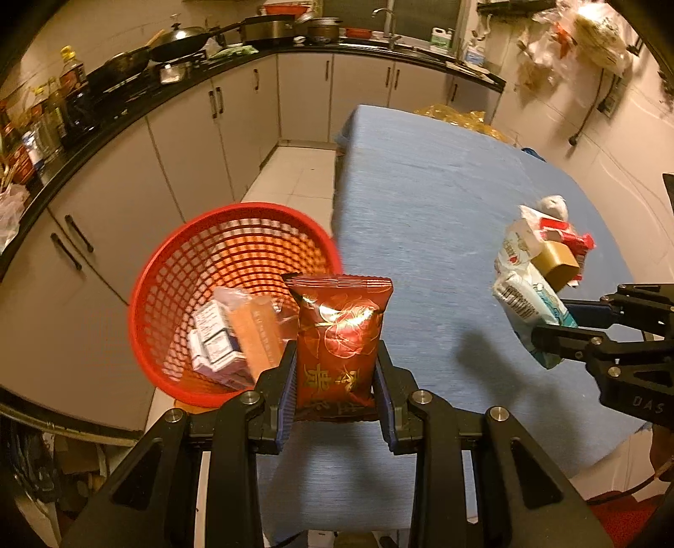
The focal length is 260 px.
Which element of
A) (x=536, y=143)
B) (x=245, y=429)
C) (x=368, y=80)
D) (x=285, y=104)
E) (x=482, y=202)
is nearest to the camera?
(x=245, y=429)

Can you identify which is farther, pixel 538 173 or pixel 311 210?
pixel 311 210

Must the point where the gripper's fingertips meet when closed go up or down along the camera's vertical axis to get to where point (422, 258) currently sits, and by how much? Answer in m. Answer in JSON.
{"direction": "up", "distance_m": 0.057}

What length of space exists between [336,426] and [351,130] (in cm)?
47.3

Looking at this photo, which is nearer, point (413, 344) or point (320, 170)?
point (413, 344)

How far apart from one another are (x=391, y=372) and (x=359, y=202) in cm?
22.9

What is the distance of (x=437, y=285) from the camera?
229mm

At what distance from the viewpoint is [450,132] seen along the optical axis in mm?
466

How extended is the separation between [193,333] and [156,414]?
81.4 cm

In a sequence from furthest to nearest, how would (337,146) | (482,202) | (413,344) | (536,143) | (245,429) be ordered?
1. (536,143)
2. (337,146)
3. (482,202)
4. (413,344)
5. (245,429)

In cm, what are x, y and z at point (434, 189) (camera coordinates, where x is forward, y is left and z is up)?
(32.2, -13.6, 12.5)

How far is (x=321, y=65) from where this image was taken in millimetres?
1178

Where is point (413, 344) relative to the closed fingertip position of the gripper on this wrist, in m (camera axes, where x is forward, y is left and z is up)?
(0.065, -0.062, -0.016)

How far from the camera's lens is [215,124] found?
0.86 meters

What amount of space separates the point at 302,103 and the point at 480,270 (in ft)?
5.55

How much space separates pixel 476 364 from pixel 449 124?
0.57m

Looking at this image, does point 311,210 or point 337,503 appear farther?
point 311,210

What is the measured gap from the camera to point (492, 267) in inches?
9.84

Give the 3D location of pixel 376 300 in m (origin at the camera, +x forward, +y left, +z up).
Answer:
(0.109, -0.018, -0.009)

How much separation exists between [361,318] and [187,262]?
24.3cm

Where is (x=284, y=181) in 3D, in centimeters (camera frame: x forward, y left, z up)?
(146.3, 30.7, 59.7)

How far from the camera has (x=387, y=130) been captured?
1.373 feet

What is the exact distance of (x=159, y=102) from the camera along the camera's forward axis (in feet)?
1.63

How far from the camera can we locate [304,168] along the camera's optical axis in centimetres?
155.1

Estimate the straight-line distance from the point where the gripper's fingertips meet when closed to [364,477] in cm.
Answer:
10.0

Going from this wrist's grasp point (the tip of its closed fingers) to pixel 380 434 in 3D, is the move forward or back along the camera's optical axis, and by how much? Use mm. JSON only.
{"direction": "forward", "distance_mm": 24}

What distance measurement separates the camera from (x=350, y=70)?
1.19m
